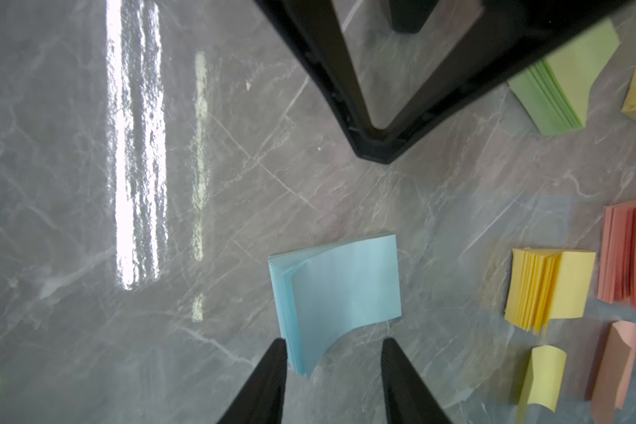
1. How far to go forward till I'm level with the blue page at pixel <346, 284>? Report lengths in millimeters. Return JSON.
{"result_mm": 49}
